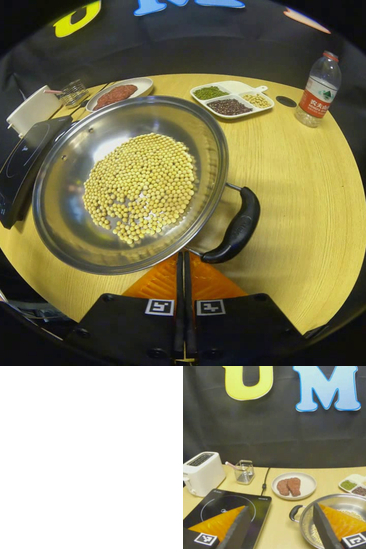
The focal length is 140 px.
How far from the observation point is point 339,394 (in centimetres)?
64.3

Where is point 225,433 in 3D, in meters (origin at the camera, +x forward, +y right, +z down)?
(0.873, -0.327, -0.172)

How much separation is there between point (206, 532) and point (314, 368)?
847 millimetres

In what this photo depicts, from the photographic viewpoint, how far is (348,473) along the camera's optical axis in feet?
2.40

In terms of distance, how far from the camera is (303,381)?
0.65 meters

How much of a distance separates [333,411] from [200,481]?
2.630 feet

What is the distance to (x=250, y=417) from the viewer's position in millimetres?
799

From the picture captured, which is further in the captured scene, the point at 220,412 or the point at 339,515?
the point at 220,412

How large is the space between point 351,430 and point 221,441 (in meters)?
0.84

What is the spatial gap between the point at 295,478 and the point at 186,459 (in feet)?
2.97

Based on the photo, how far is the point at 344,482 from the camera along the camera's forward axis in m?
0.64

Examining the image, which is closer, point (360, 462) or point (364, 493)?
point (364, 493)

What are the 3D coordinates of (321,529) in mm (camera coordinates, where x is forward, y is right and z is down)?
(122, 45, 86)

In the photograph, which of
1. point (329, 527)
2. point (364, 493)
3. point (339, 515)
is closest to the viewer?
point (329, 527)

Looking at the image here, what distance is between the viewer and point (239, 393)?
0.73 m

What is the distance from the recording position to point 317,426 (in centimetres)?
75.5

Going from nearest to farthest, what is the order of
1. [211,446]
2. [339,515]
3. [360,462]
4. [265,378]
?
[339,515], [265,378], [360,462], [211,446]

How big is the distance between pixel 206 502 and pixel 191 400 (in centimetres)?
78.4

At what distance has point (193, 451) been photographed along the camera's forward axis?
3.233 ft

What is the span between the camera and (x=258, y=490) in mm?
675

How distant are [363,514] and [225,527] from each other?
49.7cm

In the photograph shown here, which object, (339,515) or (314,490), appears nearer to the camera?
(339,515)

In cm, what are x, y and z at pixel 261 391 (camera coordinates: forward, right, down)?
(70.3, -7.7, -41.8)
